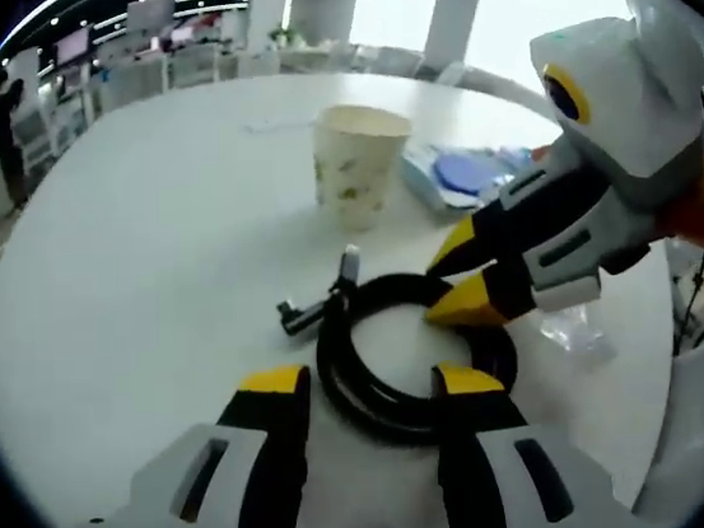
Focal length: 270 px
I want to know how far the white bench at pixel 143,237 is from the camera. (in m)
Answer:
Around 0.173 meters.
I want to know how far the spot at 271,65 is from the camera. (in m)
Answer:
Around 2.212 meters.
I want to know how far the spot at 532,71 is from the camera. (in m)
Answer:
Around 1.522 meters.
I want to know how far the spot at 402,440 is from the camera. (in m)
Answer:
Around 0.102 meters.
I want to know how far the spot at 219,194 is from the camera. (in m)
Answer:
Around 0.221 meters.
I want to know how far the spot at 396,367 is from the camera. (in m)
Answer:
Around 0.133 meters.
